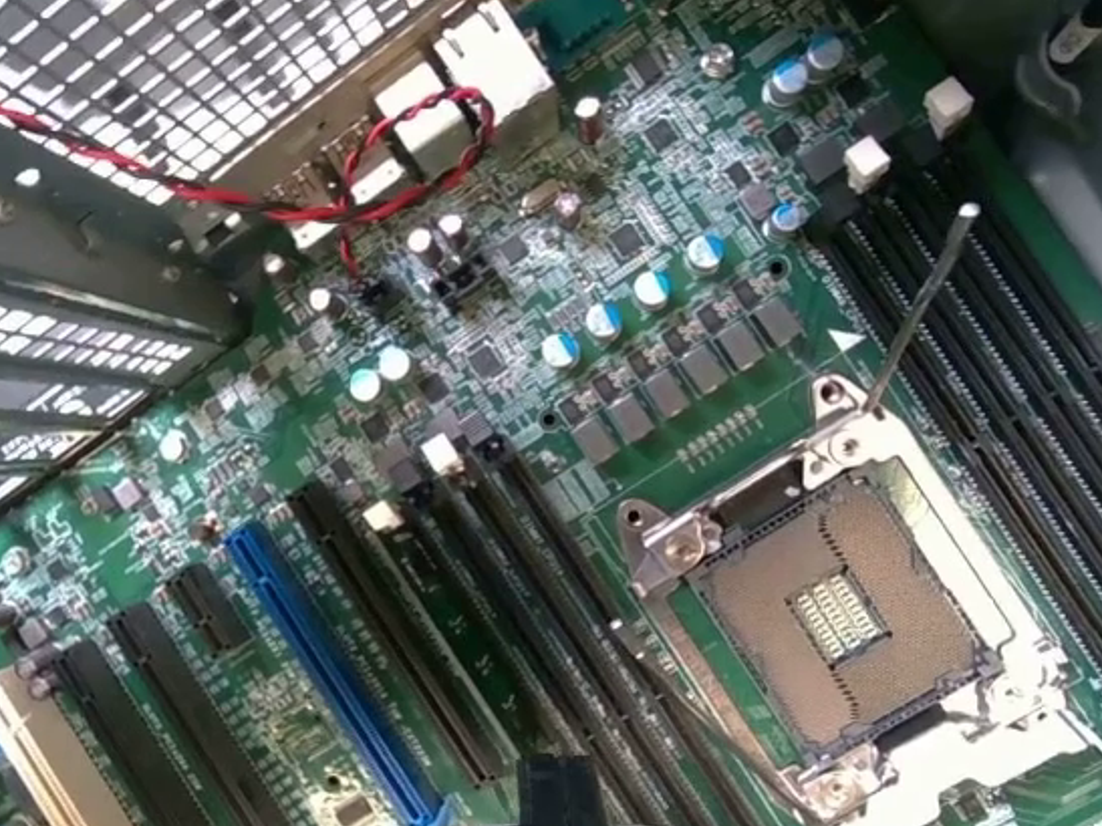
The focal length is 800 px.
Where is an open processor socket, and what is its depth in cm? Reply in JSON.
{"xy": [847, 623], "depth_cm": 19.6}
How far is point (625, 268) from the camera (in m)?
0.199
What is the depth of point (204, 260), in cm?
19.7
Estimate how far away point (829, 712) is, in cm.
19.6
